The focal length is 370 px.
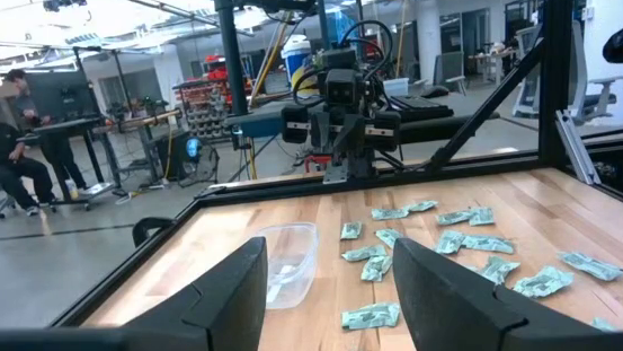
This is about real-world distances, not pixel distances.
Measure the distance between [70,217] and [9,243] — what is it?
0.45 meters

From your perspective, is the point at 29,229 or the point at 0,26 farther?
the point at 0,26

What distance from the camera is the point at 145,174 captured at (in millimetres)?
3684

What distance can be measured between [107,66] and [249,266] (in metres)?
4.39

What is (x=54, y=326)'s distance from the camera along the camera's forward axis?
35.7cm

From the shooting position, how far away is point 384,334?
293 millimetres

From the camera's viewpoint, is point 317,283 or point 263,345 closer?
point 263,345

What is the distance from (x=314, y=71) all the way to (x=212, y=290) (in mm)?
512

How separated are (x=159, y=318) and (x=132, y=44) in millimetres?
4243

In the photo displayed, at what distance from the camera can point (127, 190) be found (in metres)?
3.35

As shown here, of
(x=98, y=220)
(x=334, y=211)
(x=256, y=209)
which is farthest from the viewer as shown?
(x=98, y=220)

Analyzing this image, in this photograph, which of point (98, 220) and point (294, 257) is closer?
point (294, 257)

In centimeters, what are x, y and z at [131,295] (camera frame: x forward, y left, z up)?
(40.3, 20.6, -13.7)

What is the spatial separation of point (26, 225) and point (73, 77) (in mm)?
1386

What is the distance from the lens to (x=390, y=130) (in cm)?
58.6

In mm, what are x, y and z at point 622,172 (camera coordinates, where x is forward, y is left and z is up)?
(546, -454, 4)

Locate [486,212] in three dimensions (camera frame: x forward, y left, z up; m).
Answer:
(0.433, -0.204, -0.044)

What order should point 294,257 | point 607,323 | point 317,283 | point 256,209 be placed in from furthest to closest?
point 256,209
point 294,257
point 317,283
point 607,323

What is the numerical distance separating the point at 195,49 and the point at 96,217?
1.93 meters

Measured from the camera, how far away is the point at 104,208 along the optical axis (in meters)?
3.04

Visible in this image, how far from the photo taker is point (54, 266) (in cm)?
222.0

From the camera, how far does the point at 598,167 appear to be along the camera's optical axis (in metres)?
0.55

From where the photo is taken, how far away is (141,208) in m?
2.89
